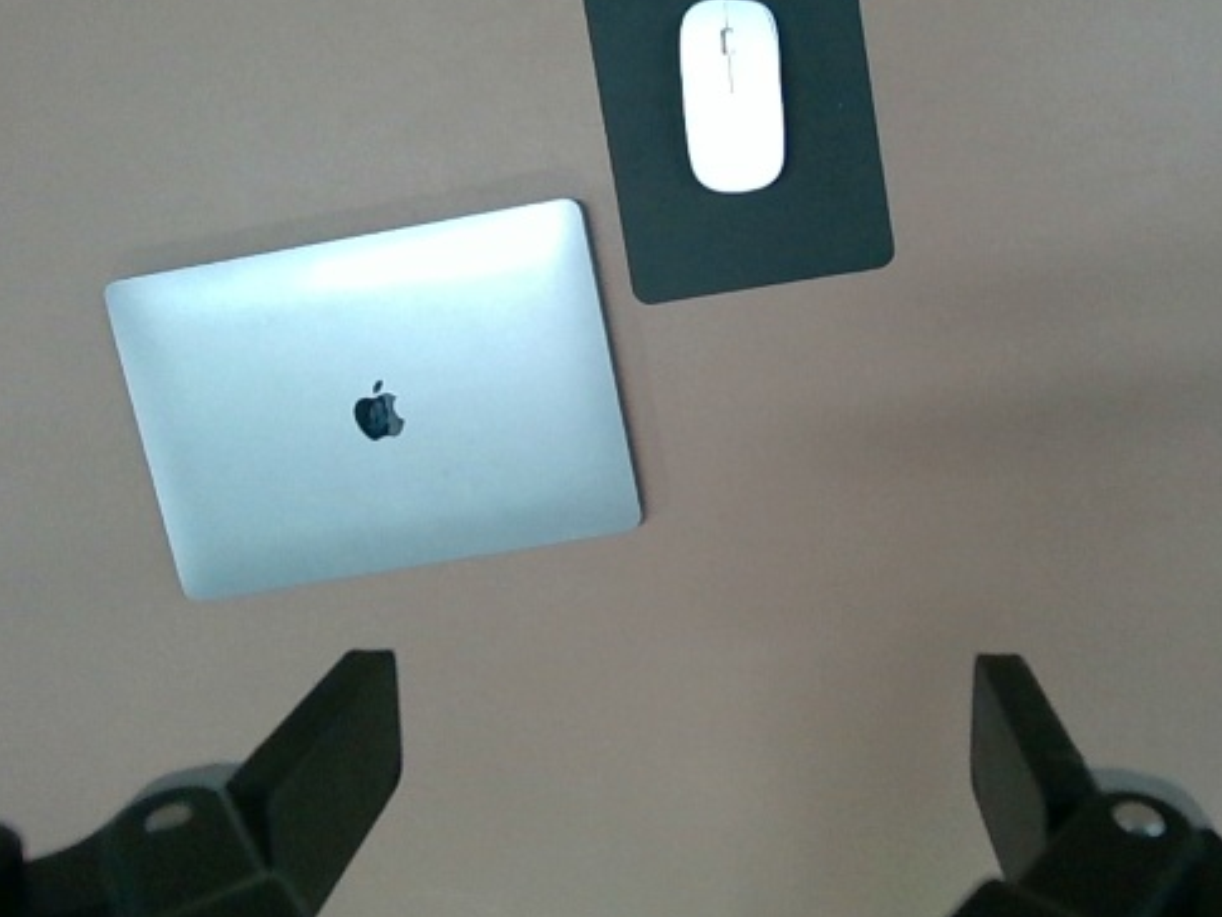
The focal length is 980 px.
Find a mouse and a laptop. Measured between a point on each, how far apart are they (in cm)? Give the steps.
Mouse: at (729, 34), depth ≈ 56.0 cm
Laptop: at (376, 401), depth ≈ 61.0 cm
Gap in the image plane ≈ 30.8 cm
Depth gap = 61.0 − 56.0 = 5.0 cm
Total distance = √(gap in the image plane² + depth gap²) = √(30.8² + 5.0²) = 31.2 cm
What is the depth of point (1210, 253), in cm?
60.6
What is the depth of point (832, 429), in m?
0.62
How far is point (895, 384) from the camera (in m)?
0.61
